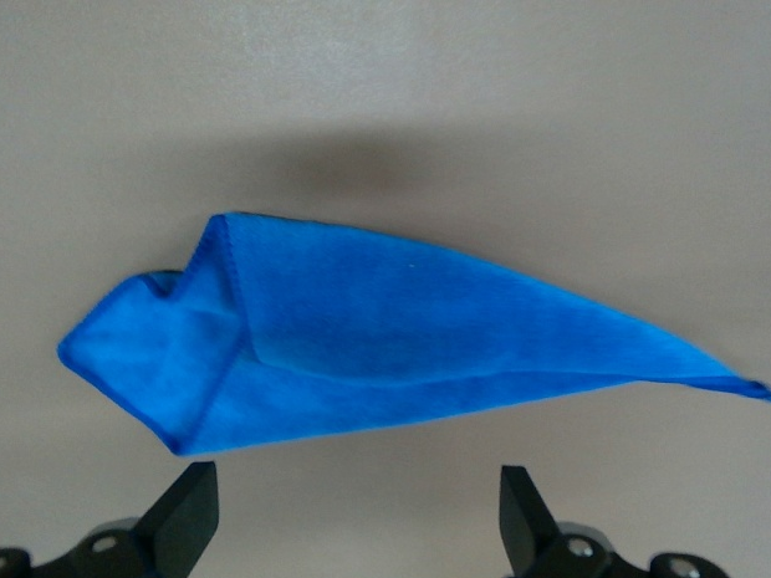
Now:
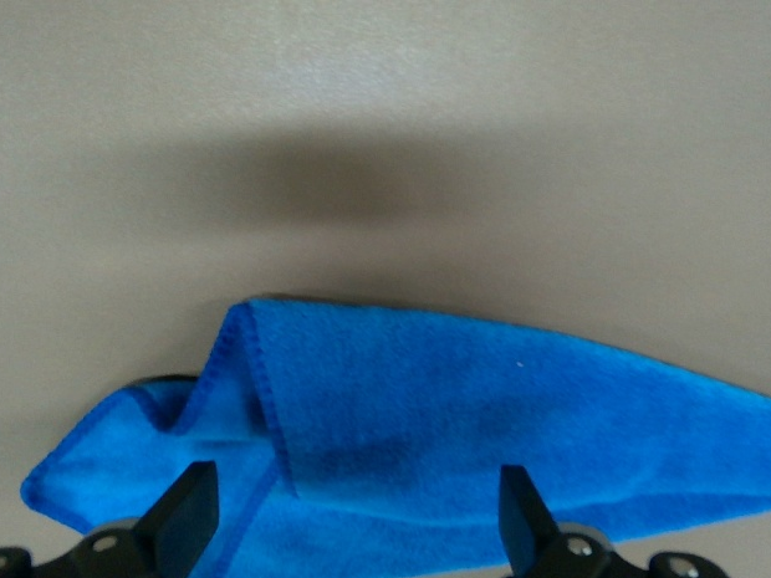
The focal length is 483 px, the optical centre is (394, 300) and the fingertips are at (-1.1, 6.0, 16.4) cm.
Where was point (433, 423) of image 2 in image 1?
[350, 305]
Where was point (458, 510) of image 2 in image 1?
[370, 371]
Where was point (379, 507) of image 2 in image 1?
[312, 364]
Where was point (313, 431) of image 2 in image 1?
[265, 300]
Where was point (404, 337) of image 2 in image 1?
[330, 242]
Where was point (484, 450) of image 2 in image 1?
[387, 327]
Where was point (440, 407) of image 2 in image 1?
[356, 293]
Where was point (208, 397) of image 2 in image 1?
[194, 276]
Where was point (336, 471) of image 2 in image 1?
[281, 331]
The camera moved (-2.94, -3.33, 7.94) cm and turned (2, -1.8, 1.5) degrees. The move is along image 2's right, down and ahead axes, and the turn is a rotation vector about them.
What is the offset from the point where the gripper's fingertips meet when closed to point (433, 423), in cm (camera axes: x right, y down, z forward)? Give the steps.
Same point in image 1: (350, 305)
Lens distortion: small
With the camera's turn undone = (350, 305) rotated by (-2, 1.8, -1.5) degrees = (366, 323)
Parallax in y = 323 − 423 = -100 px
Pixels from centre = 323 − 300 = 23 px
Depth = (focal length × move down − pixels from centre × move ahead) / parallax = (483 × (-3.33) − 23 × 7.94) / (-100) = (-1608.39 − 182.62) / (-100) = -1791.01 / (-100) = 17.9 cm
Right of the camera = (x − centre x) × depth / focal length = (433 − 394) × 17.9 / 483 = 1.4 cm
Down from the camera = (y − centre y) × depth / focal length = (423 − 300) × 17.9 / 483 = 4.6 cm
From the fingertips = (right, down, depth) − fingertips = (1.4, 4.6, 17.9) − (-1.1, 6.0, 16.4) = (2.5, -1.4, 1.5) cm
Would the fingertips close on that exact spot? no
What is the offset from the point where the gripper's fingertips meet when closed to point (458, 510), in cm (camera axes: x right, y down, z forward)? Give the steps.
Same point in image 1: (370, 371)
Lens distortion: small
With the camera's turn undone = (370, 371) rotated by (-2, 1.8, -1.5) degrees = (387, 389)
Parallax in y = 389 − 510 = -121 px
Pixels from centre = 389 − 300 = 89 px
Depth = (focal length × move down − pixels from centre × move ahead) / parallax = (483 × (-3.33) − 89 × 7.94) / (-121) = (-1608.39 − 706.66) / (-121) = -2315.05 / (-121) = 19.1 cm
Right of the camera = (x − centre x) × depth / focal length = (458 − 394) × 19.1 / 483 = 2.5 cm
Down from the camera = (y − centre y) × depth / focal length = (510 − 300) × 19.1 / 483 = 8.3 cm
From the fingertips = (right, down, depth) − fingertips = (2.5, 8.3, 19.1) − (-1.1, 6.0, 16.4) = (3.6, 2.3, 2.7) cm
Would the fingertips close on that exact spot? no
